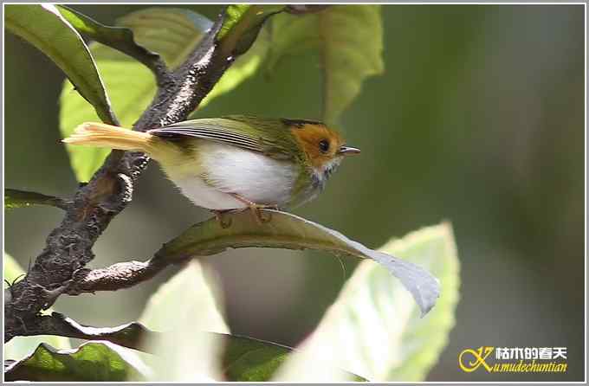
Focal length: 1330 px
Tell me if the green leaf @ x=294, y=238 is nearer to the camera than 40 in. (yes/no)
yes
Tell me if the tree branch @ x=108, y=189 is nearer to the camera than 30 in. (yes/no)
yes
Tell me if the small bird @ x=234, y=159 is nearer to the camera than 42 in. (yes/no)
yes
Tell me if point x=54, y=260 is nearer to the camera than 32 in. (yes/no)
yes
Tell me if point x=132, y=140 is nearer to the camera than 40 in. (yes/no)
yes
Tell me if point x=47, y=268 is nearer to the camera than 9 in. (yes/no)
no
